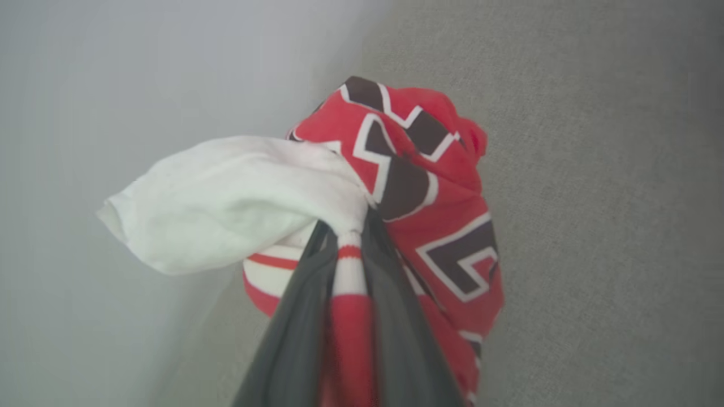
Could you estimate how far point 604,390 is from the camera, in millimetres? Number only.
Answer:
188
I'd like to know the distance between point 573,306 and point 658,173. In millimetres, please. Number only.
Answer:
136
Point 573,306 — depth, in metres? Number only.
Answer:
0.210
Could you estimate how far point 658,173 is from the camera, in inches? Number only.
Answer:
8.7
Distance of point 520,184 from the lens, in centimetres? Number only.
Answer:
25.4
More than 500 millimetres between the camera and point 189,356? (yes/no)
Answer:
No
